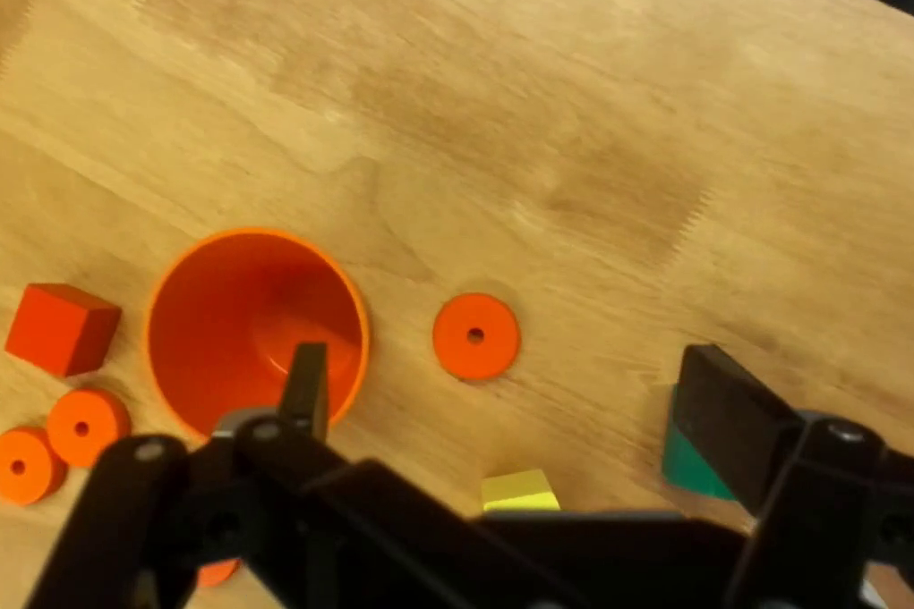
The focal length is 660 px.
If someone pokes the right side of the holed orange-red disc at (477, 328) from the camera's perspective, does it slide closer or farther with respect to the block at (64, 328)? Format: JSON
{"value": "closer"}
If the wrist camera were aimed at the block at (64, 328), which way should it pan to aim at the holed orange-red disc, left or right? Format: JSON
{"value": "right"}
